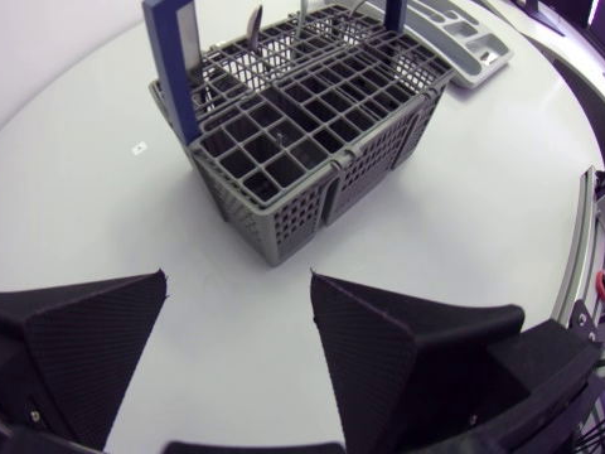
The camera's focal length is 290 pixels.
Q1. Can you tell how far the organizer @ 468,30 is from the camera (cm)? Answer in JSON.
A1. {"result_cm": 41.2}

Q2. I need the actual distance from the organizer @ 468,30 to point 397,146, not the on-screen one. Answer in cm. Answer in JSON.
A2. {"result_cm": 45.8}

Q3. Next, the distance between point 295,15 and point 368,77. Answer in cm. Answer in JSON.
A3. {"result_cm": 10.4}

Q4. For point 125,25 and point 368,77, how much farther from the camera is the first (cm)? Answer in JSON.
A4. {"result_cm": 22.6}

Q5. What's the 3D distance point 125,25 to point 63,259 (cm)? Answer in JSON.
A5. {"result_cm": 53.3}

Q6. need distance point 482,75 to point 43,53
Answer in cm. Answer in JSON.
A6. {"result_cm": 81.1}

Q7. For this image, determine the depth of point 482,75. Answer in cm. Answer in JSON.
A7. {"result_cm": 33.9}

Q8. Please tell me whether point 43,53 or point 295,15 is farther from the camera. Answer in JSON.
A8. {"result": "point 43,53"}

